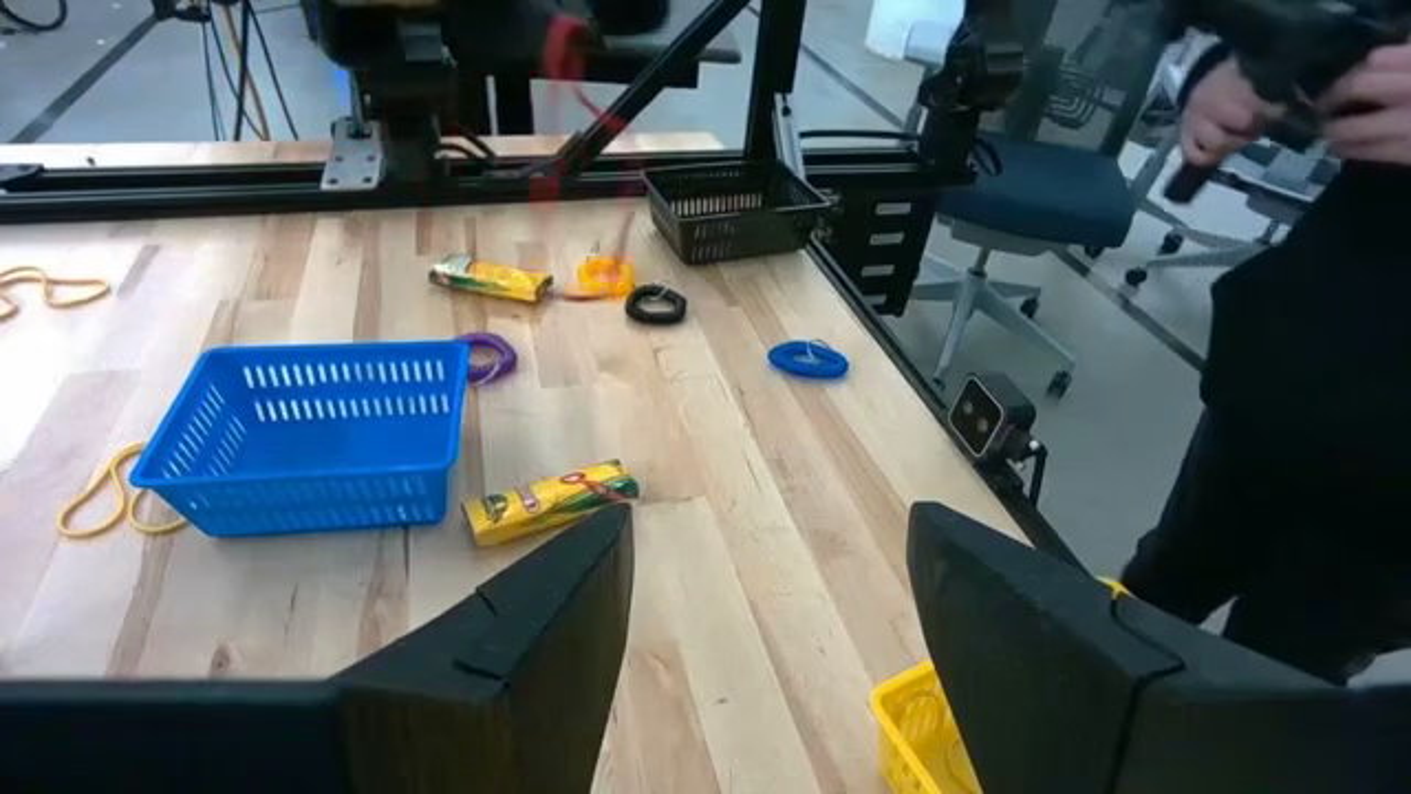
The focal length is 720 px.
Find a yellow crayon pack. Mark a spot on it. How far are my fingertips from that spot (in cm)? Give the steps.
Where the fingertips would meet: at (778, 529), depth ≈ 11.0 cm
Yellow crayon pack: at (521, 510), depth ≈ 39.6 cm
Forward = object depth - fingertip depth = 39.6 - 11.0 = 28.6 cm
Right of the fingertips ≈ -11.6 cm
Down from the fingertips ≈ 4.0 cm
Total distance = √(forward² + right² + down²) = √(28.6² + (-11.6)² + 4.0²) = 31.1 cm
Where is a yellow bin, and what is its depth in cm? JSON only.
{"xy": [909, 735], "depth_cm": 30.0}
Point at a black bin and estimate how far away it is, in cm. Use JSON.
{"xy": [737, 210], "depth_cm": 69.5}
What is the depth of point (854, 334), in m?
0.597
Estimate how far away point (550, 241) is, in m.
0.671
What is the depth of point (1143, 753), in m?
0.059
